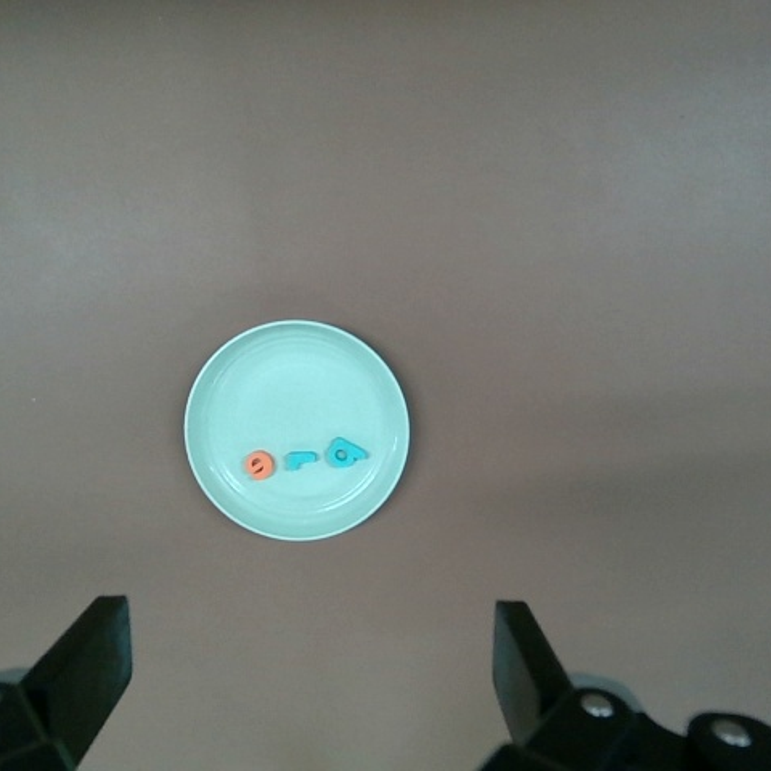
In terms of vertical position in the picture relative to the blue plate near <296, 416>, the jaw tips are further down.
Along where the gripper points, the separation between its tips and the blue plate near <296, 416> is 40 centimeters.
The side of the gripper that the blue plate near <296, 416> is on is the left.
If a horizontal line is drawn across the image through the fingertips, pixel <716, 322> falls above it.
